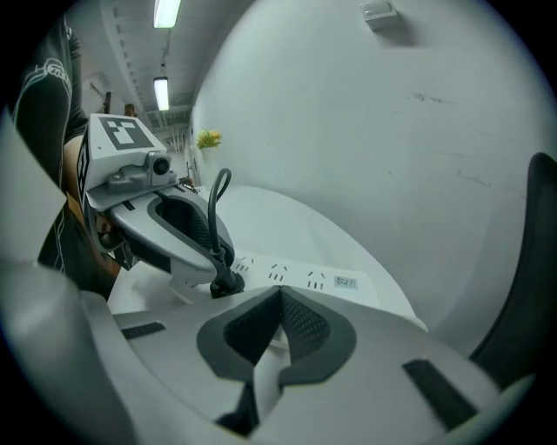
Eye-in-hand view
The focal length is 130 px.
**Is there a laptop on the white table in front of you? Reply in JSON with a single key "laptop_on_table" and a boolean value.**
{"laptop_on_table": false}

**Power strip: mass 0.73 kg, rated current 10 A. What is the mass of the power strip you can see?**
0.73 kg

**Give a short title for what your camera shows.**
Gripper plugging in at a white table

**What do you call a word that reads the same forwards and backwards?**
A palindrome

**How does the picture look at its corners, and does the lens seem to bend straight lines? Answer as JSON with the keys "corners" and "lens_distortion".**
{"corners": "dark", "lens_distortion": true}

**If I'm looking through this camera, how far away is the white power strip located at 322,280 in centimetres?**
13

